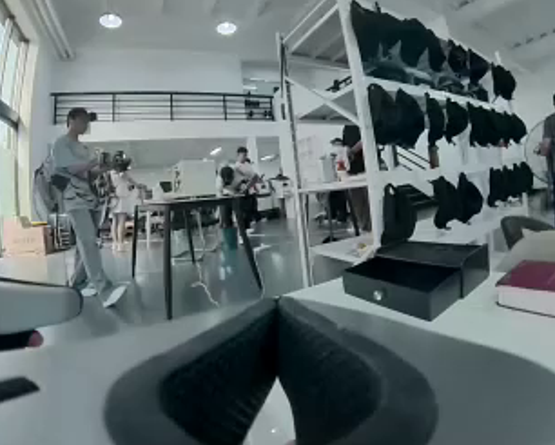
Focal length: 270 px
Compare point 407,333 with the box at 418,276: which one is closer to the camera?
A. point 407,333
B. the box at 418,276
Answer:
A
Depth to point 468,197, please.
A. 61 cm
B. 123 cm
C. 30 cm
D. 249 cm
Answer:
B
Need to know how much deeper point 240,280 is than point 363,8.
A. 141 cm
B. 77 cm
Answer:
A
